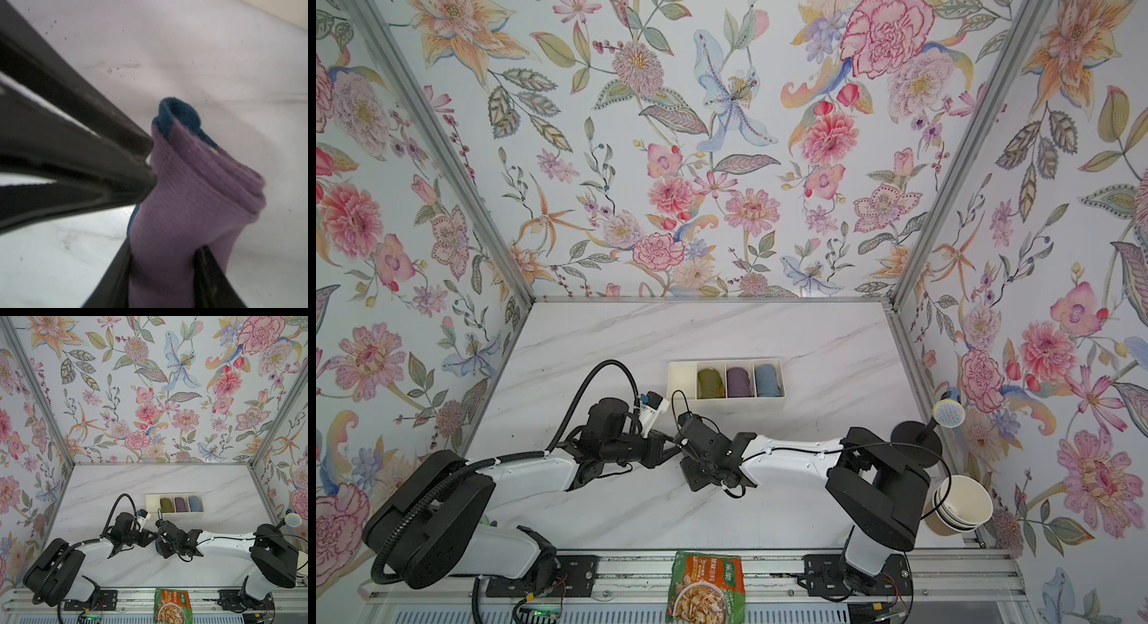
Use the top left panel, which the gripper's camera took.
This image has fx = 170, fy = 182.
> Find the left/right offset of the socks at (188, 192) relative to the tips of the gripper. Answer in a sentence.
The left/right displacement of the socks at (188, 192) relative to the tool tip is 1.1 cm to the right.
